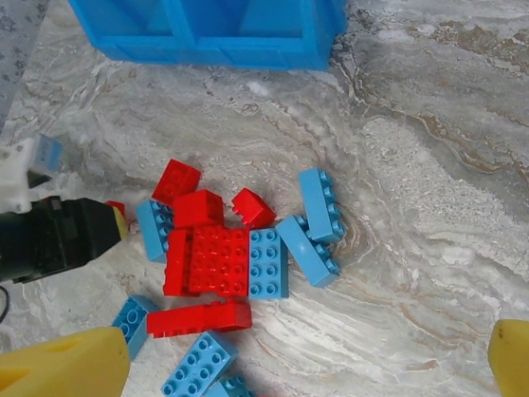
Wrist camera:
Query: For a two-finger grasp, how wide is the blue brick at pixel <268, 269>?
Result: I'd say 1.4 inches.
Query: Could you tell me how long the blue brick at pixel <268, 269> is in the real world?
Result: I'd guess 2.5 inches.
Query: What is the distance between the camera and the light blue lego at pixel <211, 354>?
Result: Roughly 12.0 inches from the viewpoint.
